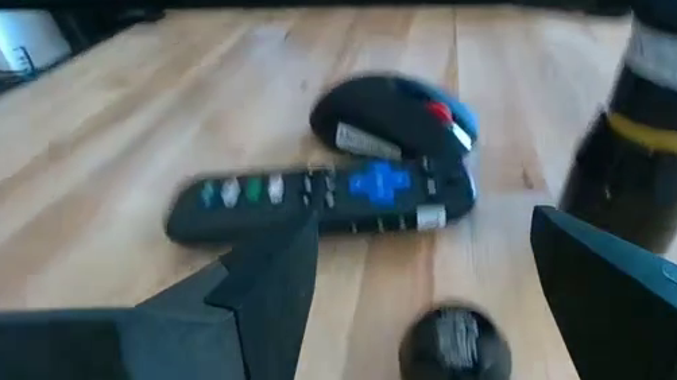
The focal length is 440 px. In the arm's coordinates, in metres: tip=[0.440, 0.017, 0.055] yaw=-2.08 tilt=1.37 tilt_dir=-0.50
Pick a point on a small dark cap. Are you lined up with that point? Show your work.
Small dark cap: at (456, 342)
Going straight down, the gripper lands at: (431, 338)
Gap right in the picture ≈ 0.007 m
Gap up in the picture ≈ -0.002 m
Picture right, in the arm's axes = (cos(yaw), sin(yaw)) = (cos(-2.08), sin(-2.08)) = (-0.487, -0.873)
Picture up, in the arm's axes = (-sin(yaw), cos(yaw)) = (0.873, -0.487)
Move = gap right × picture right + gap up × picture up = 0.007 × (-0.487, -0.873) + (-0.002) × (0.873, -0.487) = (-0.005, -0.005) m
Goal = tip + move = (0.440, 0.017) + (-0.005, -0.005) = (0.435, 0.012) m
Length of the move = √((-0.005)² + (-0.005)²) = 0.007 m
Lined up (within 0.02 m)? 0.007 < 0.02, so yes
